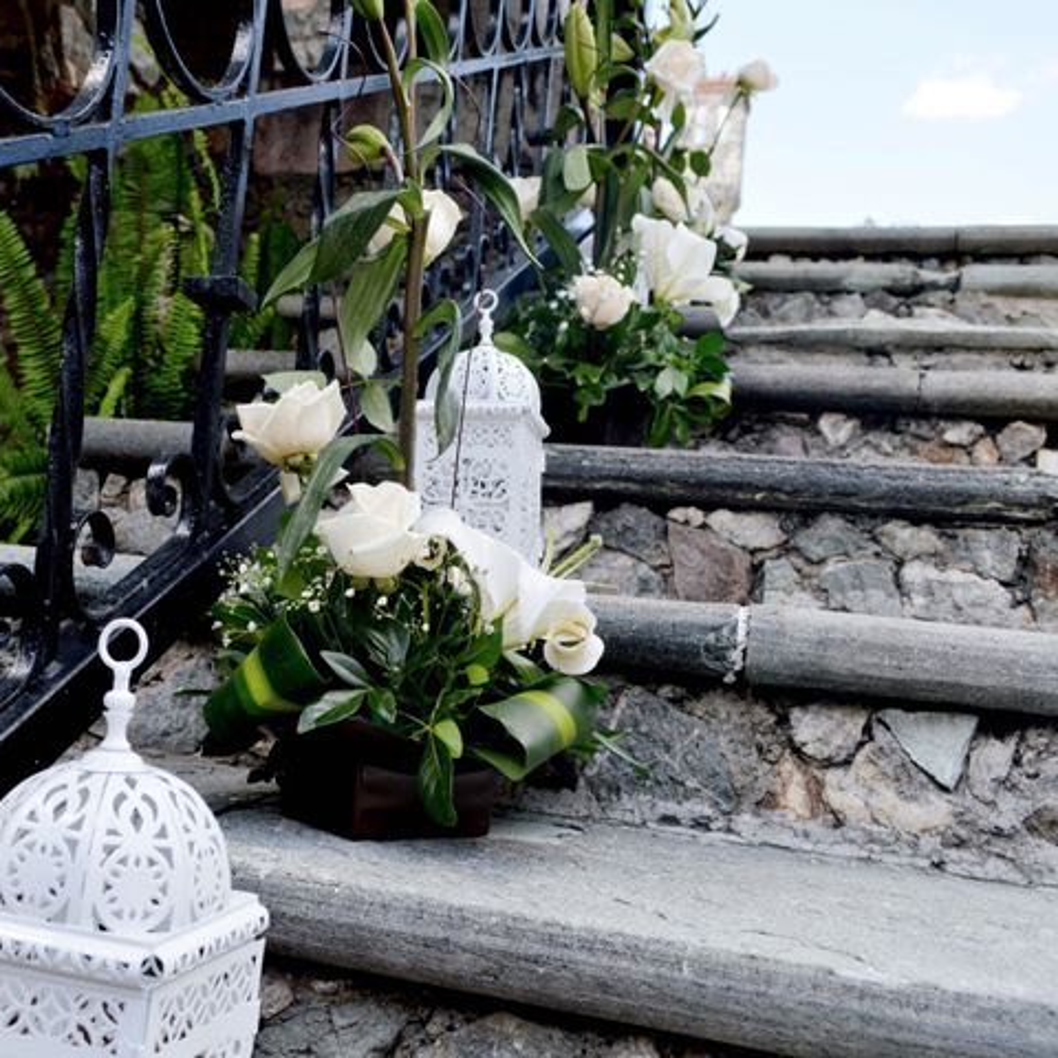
range to the fern frond @ (18,294): 288 cm.
the fern plant @ (31,349) ↔ the fern frond @ (18,294) distance: 9 cm.
nearer the camera, the fern plant @ (31,349) or the green leaf @ (320,492): The green leaf.
